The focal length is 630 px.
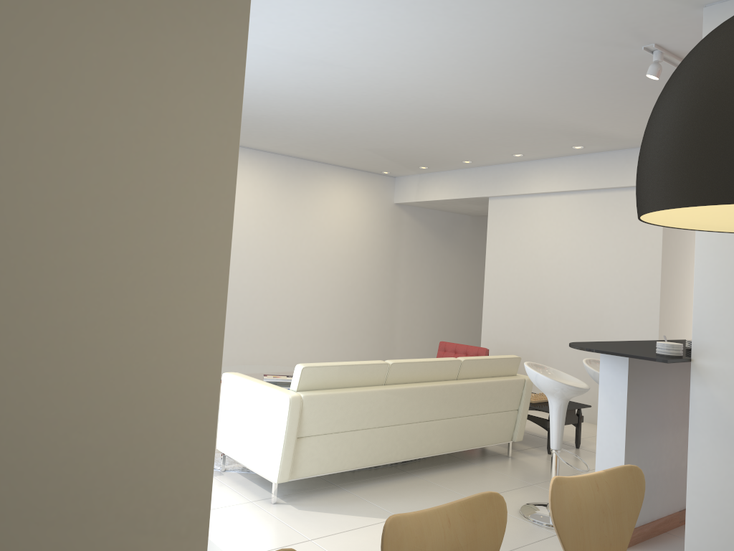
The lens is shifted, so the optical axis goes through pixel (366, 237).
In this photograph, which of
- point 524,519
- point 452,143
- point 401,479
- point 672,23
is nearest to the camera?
point 672,23

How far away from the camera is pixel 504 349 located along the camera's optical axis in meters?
8.49

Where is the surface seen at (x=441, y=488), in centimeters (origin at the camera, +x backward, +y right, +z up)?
(-475, 56, -187)

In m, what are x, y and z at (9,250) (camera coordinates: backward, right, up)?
(-1.75, -0.99, -0.03)

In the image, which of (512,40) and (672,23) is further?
(512,40)

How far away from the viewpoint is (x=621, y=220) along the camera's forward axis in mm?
7353

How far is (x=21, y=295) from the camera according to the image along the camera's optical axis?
177 centimetres

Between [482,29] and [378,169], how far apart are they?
18.7 feet

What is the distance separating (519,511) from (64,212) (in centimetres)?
372

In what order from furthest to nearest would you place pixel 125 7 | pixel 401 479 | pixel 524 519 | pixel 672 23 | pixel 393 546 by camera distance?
pixel 401 479
pixel 524 519
pixel 672 23
pixel 125 7
pixel 393 546

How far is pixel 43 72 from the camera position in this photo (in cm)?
181

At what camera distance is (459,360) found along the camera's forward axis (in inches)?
203

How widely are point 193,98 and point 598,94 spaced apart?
4184 millimetres

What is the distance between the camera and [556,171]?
8.01 meters

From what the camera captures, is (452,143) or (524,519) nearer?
(524,519)

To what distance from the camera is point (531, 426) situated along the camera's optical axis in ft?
23.2

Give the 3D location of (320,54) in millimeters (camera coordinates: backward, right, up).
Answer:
(-4813, -356, 1393)

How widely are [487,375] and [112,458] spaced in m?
3.99

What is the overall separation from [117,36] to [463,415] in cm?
417

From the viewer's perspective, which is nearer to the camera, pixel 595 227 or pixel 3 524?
pixel 3 524

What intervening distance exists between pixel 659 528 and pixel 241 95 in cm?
384

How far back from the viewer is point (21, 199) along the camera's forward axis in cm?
177

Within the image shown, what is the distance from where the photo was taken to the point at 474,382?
5.21 meters
